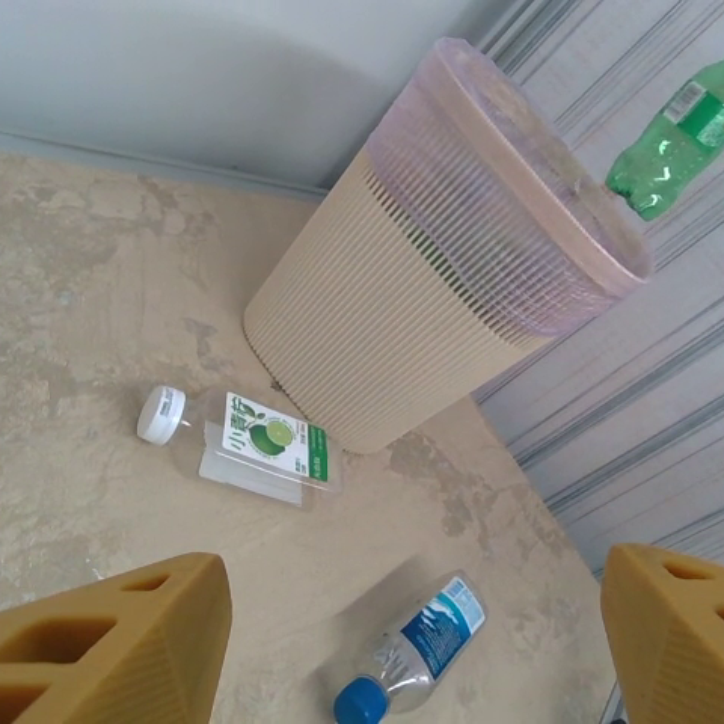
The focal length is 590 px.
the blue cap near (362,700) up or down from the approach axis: Down.
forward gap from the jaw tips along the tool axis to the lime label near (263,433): 31 centimetres.
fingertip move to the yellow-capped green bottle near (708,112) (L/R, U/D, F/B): 21 centimetres to the right, then 5 centimetres up, then 38 centimetres forward.
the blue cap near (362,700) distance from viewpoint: 37 centimetres.
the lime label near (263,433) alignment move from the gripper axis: 11 centimetres to the left, then 18 centimetres down.
